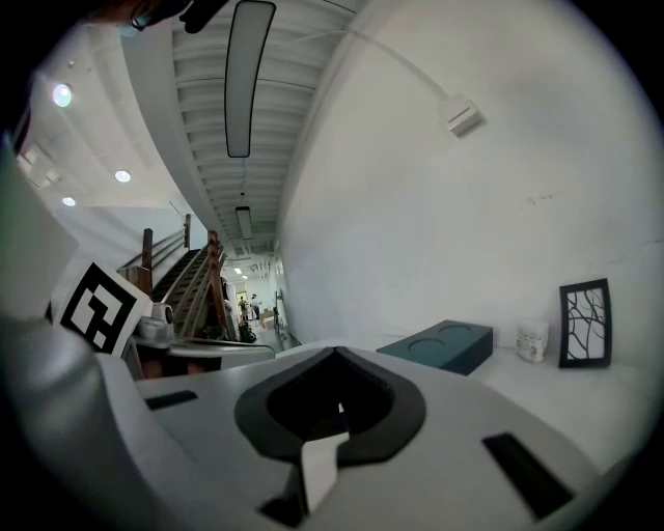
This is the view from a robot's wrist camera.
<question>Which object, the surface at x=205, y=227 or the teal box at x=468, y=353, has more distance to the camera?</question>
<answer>surface at x=205, y=227</answer>
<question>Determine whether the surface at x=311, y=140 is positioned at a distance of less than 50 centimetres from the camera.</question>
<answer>nope</answer>
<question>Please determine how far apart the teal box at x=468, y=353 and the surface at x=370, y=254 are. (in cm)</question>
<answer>49.9</answer>
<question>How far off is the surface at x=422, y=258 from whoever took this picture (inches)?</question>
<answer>17.4</answer>
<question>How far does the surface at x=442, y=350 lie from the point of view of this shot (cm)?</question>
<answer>25.7</answer>
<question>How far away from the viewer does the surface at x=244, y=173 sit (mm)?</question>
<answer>1694</answer>
